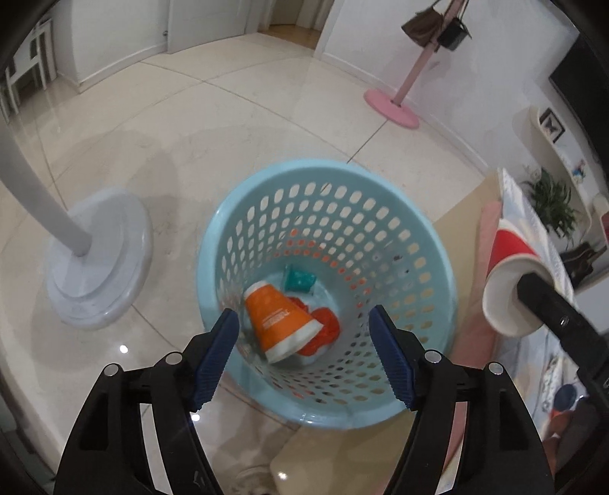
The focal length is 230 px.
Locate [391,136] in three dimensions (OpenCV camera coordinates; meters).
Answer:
(0.405, -0.545, 0.962)

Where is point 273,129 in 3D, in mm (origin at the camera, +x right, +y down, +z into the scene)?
(-115, -437, 752)

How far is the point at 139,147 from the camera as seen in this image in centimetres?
57.5

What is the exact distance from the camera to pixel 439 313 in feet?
0.75

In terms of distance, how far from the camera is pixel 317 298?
441 mm

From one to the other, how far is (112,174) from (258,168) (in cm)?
48.0

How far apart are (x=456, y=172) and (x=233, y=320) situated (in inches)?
53.36

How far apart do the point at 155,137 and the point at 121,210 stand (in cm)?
31.7

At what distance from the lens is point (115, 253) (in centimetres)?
41.6

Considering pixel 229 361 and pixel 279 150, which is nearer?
pixel 229 361

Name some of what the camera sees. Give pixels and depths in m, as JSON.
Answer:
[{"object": "light blue basket", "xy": [404, 244], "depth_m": 0.291}, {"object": "small teal cup", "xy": [299, 280], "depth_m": 0.424}, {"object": "pale tiled floor", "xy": [267, 126], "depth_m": 0.751}]

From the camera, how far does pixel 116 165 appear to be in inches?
20.77

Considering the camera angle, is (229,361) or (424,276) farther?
(424,276)

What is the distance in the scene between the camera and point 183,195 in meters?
0.55

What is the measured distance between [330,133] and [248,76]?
569 millimetres

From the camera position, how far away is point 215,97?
0.77 meters

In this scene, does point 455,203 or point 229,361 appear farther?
point 455,203

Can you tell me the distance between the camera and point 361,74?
3.963 ft
